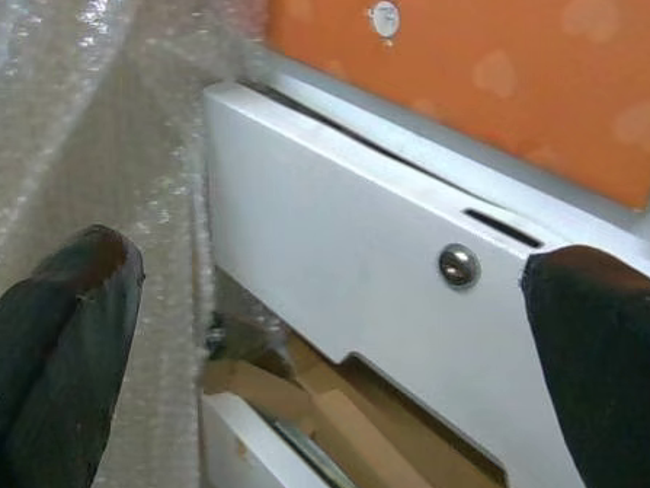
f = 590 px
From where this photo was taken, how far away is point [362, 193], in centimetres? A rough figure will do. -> I'd say 27 centimetres.
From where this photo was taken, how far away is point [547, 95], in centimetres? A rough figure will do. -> I'd say 22 centimetres.
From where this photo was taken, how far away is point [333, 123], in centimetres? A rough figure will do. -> I'd say 31 centimetres.
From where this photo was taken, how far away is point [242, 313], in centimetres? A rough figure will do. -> I'd say 42 centimetres.
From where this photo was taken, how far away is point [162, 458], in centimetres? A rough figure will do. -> I'd say 45 centimetres.
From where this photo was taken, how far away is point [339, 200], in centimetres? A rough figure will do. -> I'd say 28 centimetres.
